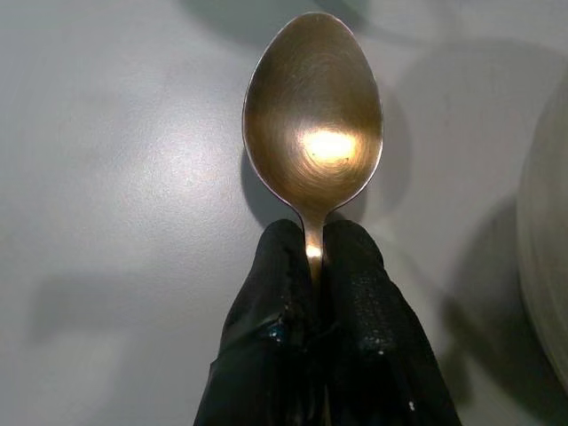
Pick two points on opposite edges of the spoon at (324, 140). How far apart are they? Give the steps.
Real size ≈ 4.3 cm
Opposite edges: (258, 175), (382, 111)
Apparent size = sqrt((382 - 258)^2 + (175 - 111)^2) = 140 px
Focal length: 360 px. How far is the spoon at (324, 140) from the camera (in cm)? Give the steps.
Distance from the camera = focal length * real size / apparent size = 360 * 4.3 / 140 = 11.1 cm
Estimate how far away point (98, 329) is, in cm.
10.8
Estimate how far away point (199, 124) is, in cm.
12.8
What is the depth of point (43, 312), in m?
0.108
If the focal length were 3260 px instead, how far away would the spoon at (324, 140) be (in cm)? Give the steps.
Distance from the camera = focal length * real size / apparent size = 3260 * 4.3 / 140 = 100.1 cm
